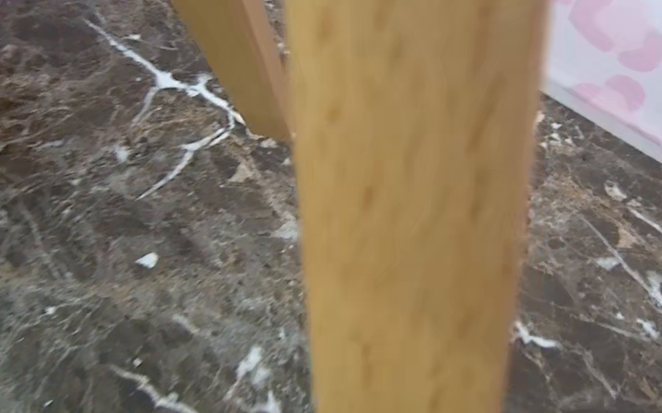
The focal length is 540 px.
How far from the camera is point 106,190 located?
354 millimetres

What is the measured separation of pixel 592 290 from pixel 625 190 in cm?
8.4

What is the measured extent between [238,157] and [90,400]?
6.10 inches

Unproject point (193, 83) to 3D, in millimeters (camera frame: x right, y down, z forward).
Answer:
(-99, -87, 409)

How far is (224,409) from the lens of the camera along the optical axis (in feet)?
0.92

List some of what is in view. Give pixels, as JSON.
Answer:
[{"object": "pale wooden easel leg", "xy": [413, 171]}]

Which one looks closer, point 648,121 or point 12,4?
point 648,121

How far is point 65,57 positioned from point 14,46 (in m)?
0.04

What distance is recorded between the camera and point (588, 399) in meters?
0.28

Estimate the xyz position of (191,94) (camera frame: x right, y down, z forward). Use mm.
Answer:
(-99, -78, 401)

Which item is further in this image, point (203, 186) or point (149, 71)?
point (149, 71)

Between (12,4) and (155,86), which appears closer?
(155,86)

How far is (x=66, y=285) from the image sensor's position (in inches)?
12.55

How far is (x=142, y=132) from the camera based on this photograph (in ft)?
1.25

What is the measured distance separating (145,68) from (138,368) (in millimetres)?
217

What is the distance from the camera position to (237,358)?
29.4cm

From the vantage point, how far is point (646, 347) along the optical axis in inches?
11.42

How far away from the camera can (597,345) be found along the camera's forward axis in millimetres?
292
